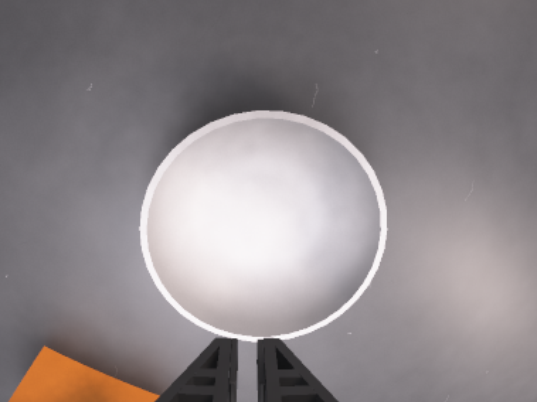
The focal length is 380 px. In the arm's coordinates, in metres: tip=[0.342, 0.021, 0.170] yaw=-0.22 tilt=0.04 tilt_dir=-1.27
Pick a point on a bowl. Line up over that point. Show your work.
Bowl: pixel (262, 225)
Where the gripper would land: (244, 238)
Error right in the image: about 0.009 m
Error up in the image: about 0.007 m
Image right, in the arm's axes = (cos(yaw), sin(yaw)) = (cos(-0.22), sin(-0.22)) = (0.976, -0.218)
Image up, in the arm's axes = (-sin(yaw), cos(yaw)) = (0.218, 0.976)
Move = error right * image right + error up * image up = 0.009 * (0.976, -0.218) + 0.007 * (0.218, 0.976) = (0.010, 0.005) m
Target = tip + move = (0.342, 0.021) + (0.010, 0.005) = (0.352, 0.026) m
Distance to move = sqrt(0.010^2 + 0.005^2) = 0.011 m
Lined up to begin with (within 0.02 m)? 0.011 < 0.02, so yes
